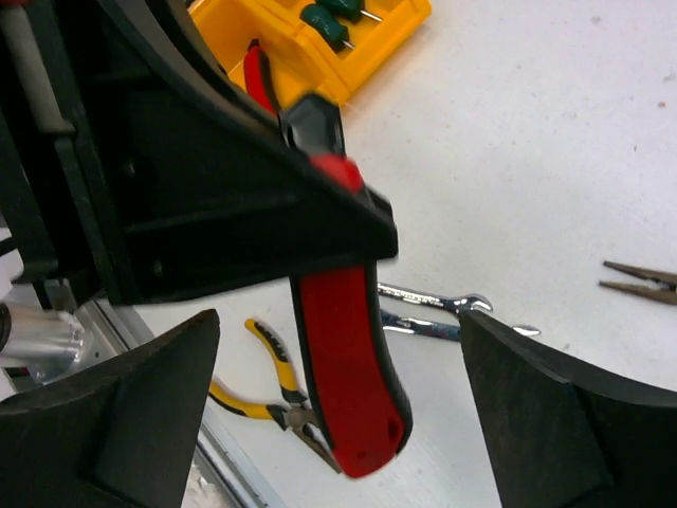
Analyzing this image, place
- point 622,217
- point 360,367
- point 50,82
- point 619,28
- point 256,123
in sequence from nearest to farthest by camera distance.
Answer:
point 50,82
point 256,123
point 360,367
point 622,217
point 619,28

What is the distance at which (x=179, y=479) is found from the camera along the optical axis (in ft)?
0.37

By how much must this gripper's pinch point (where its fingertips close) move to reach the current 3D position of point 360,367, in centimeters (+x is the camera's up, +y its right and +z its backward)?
(-1.7, 0.8, -0.1)

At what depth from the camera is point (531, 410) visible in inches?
3.72

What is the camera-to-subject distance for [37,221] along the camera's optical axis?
102 millimetres

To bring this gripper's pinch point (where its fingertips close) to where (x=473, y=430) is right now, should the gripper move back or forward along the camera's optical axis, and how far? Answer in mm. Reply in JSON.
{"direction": "forward", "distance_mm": 190}

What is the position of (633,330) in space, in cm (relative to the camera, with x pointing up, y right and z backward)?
(-5.8, 22.9, -32.5)

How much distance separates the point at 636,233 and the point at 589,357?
0.11 meters

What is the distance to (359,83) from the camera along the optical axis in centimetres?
41.9

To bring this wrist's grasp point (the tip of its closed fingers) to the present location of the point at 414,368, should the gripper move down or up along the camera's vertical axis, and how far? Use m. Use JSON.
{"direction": "down", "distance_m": 0.075}

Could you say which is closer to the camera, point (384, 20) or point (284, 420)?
point (284, 420)

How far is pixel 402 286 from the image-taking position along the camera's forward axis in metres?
0.38

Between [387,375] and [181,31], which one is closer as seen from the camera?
[181,31]

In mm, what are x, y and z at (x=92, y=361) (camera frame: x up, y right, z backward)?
(-113, -270, -444)

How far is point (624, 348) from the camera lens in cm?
32.4

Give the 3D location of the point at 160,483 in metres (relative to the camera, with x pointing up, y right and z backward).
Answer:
(-0.056, -0.045, -0.101)

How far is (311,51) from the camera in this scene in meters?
0.39

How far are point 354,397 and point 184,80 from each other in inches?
4.63

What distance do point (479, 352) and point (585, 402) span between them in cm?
5.6

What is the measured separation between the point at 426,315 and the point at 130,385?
1.013 feet

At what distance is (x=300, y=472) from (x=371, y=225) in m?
0.32

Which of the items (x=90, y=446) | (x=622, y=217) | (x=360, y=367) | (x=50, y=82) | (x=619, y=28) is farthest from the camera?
(x=619, y=28)

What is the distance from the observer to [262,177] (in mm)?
118

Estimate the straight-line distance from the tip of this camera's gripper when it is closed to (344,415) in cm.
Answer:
3.8

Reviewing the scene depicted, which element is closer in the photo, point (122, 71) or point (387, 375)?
point (122, 71)

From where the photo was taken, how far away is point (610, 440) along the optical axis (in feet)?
0.22
